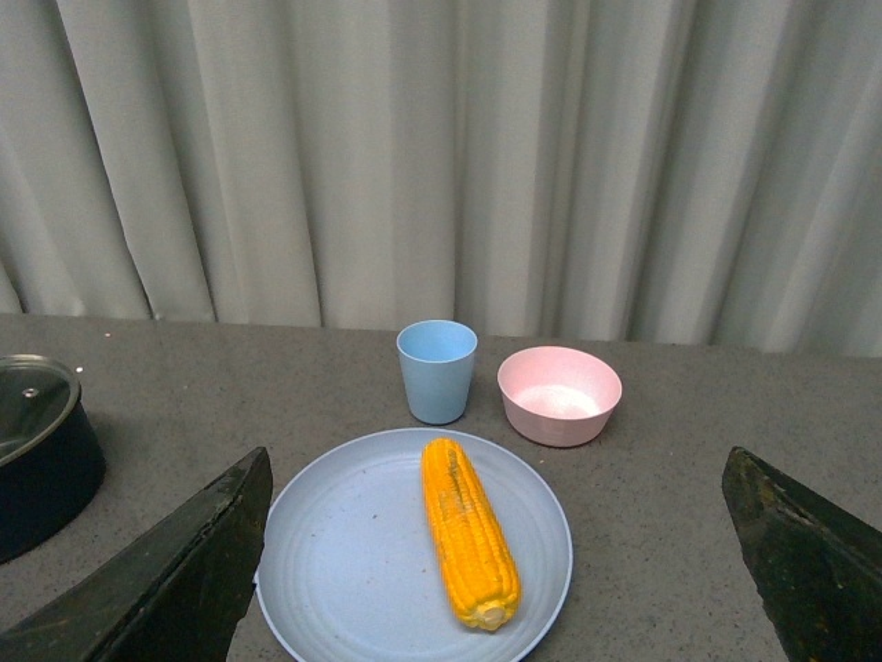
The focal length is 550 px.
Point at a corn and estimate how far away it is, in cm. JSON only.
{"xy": [478, 571], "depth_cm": 34.8}
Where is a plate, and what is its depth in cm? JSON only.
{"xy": [350, 589], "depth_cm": 38.8}
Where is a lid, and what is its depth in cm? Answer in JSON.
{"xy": [37, 386], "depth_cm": 49.5}
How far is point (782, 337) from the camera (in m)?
0.674
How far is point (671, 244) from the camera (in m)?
0.663
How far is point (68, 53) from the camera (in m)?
0.569
